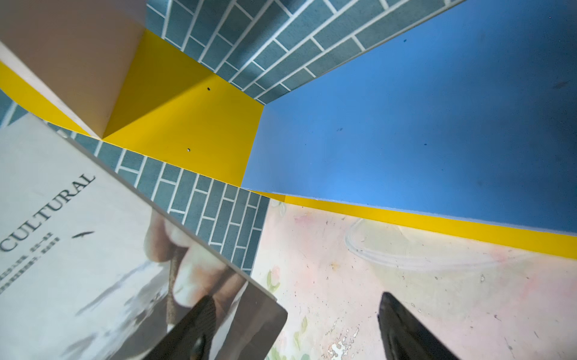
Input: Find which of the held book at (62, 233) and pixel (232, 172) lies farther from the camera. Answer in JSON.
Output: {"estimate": "pixel (232, 172)"}
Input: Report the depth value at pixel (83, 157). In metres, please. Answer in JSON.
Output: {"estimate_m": 0.145}
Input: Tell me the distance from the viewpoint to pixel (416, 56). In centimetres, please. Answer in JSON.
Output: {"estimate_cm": 22.5}
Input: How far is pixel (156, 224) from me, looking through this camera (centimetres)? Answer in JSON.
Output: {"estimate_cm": 15.7}
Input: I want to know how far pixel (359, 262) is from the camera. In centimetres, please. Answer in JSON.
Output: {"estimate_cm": 36.3}
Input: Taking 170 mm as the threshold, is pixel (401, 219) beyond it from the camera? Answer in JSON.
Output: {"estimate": true}
